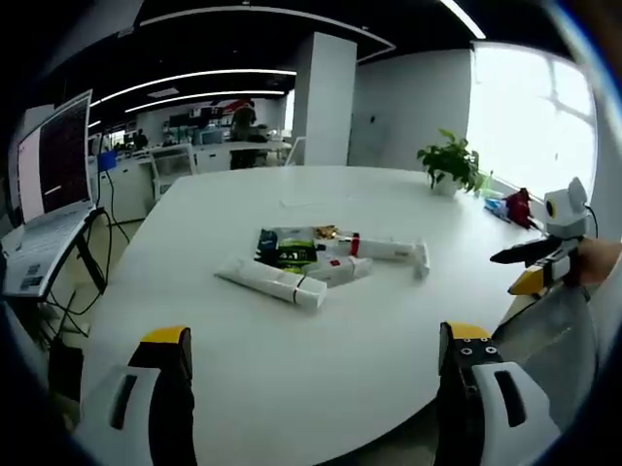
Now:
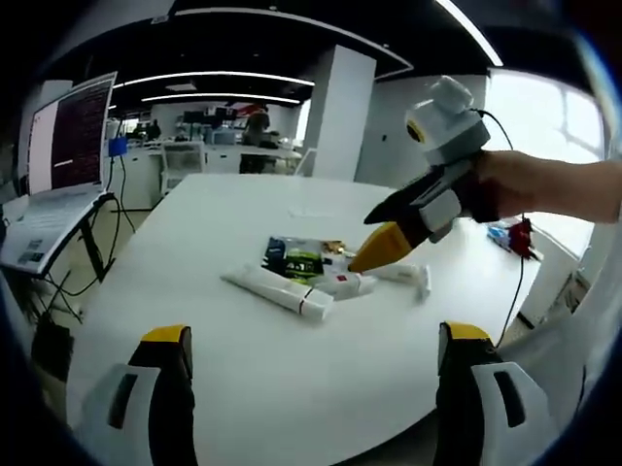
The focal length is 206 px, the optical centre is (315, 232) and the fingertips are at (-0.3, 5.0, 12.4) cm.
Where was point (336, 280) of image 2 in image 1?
[330, 265]
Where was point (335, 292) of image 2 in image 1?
[329, 278]
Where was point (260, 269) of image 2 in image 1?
[253, 262]
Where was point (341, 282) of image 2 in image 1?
[335, 267]
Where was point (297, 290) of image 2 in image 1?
[290, 280]
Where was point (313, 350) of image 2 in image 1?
[310, 340]
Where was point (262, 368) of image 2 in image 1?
[260, 362]
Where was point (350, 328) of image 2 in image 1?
[347, 314]
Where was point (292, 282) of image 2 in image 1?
[284, 272]
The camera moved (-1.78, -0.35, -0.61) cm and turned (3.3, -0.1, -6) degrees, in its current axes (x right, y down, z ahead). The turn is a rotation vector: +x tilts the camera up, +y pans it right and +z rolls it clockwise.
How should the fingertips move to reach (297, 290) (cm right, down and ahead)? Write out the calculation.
Same point in image 1: (290, 280)
Lens distortion: small
With the camera's turn undone = (290, 280) rotated by (-3.3, 0.1, 6) degrees = (284, 290)
Parallax in x = 284 - 297 = -13 px
Pixels from centre = 284 - 315 = -31 px
Depth = (focal length × move right - pixels from centre × move ahead) / parallax = (206 × (-1.78) - (-31) × (-0.61)) / (-13) = (-366.68 - 18.91) / (-13) = -385.59 / (-13) = 29.7 cm
Right of the camera ≈ -2.6 cm
Down from the camera ≈ 8.6 cm
Offset = (right, down, depth) - fingertips = (-2.6, 8.6, 29.7) - (-0.3, 5.0, 12.4) = (-2.3, 3.6, 17.3) cm
Is that point where the fingertips would close? no
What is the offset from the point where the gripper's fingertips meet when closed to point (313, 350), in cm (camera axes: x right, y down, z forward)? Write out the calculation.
Same point in image 1: (310, 340)
Lens distortion: too large to triangulate
Depth by eye ≈ 22.9 cm
Right of the camera ≈ -0.3 cm
Down from the camera ≈ 14.9 cm
Offset = (right, down, depth) - fingertips = (-0.3, 14.9, 22.9) - (-0.3, 5.0, 12.4) = (0.0, 9.9, 10.5) cm
Is that point where the fingertips would close? no
